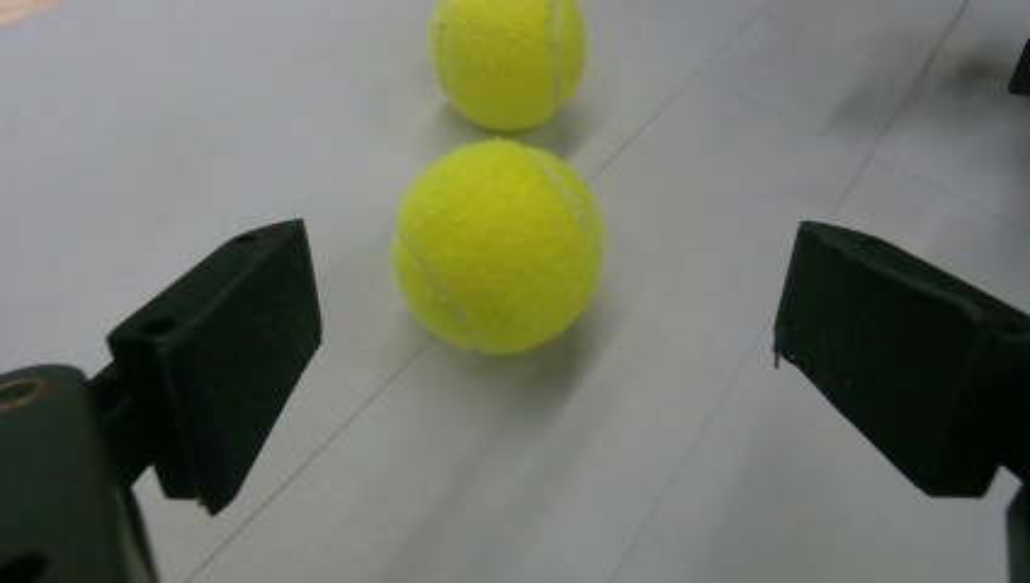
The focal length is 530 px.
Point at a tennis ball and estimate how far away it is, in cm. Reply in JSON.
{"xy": [499, 236], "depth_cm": 13.9}
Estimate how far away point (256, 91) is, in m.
0.253
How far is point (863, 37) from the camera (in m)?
0.303
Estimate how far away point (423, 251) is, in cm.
14.6
